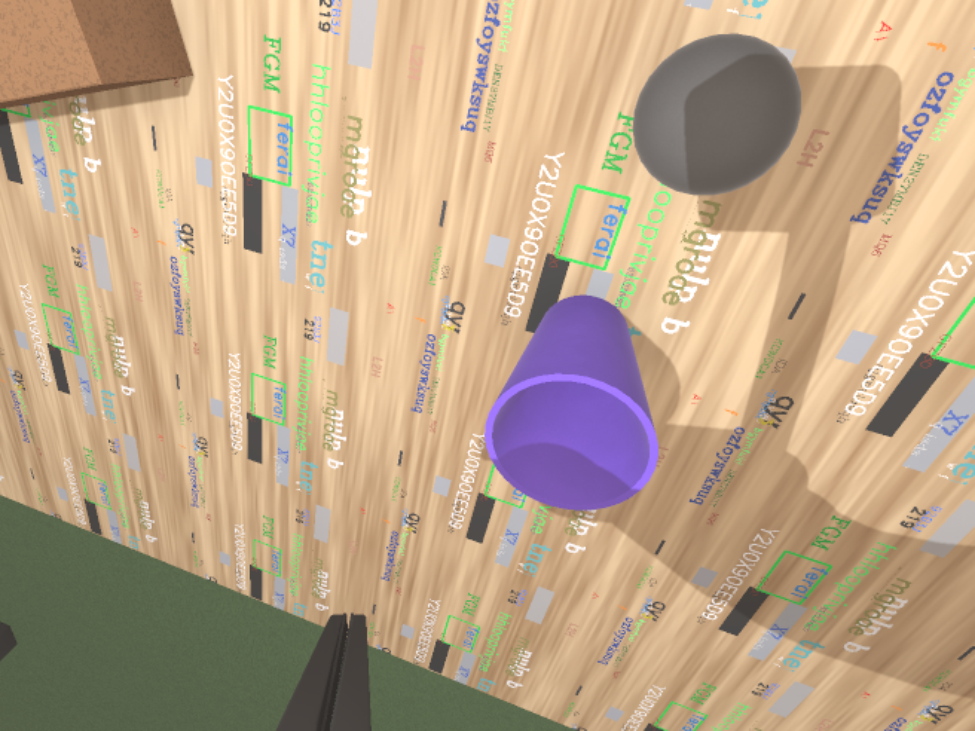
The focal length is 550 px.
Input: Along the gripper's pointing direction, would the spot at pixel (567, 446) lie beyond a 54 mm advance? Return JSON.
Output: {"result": true}
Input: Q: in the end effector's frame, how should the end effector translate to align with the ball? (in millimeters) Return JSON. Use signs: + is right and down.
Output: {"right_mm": 113, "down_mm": -109}
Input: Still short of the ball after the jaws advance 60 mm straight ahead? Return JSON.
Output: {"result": true}
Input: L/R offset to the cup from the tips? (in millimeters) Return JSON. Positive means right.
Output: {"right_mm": 87}
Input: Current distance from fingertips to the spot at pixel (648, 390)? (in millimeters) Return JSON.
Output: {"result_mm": 219}
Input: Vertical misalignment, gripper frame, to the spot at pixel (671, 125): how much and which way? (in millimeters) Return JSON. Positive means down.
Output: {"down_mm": -105}
